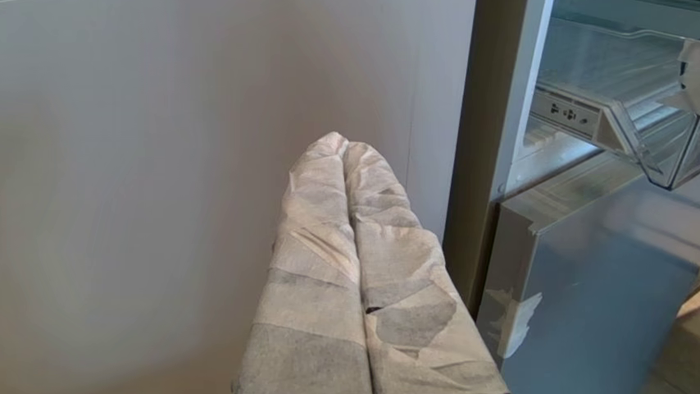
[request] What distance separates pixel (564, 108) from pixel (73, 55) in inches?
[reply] Best guess: 19.4 inches.
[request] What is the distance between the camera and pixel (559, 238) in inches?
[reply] It's 23.8 inches away.
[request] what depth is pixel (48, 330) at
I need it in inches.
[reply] Close to 14.4 inches.
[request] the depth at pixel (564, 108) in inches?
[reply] Close to 23.4 inches.
